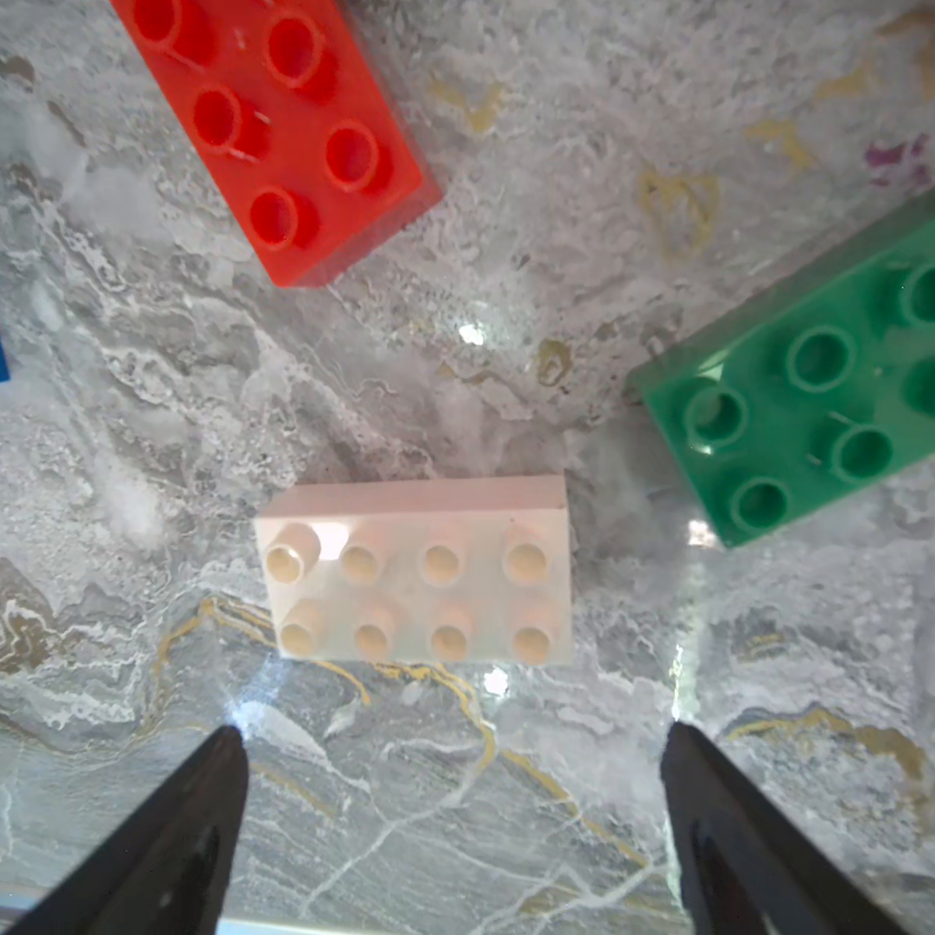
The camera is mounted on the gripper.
Are the gripper fingertips closer than 2 centimetres to the white brick located at 418,567?
Answer:
No
Are the gripper fingertips closer than 6 centimetres to the red brick located at 284,120?
Answer:
No
Are the gripper fingertips closer than 20 centimetres to the green brick located at 897,341?
Answer:
Yes
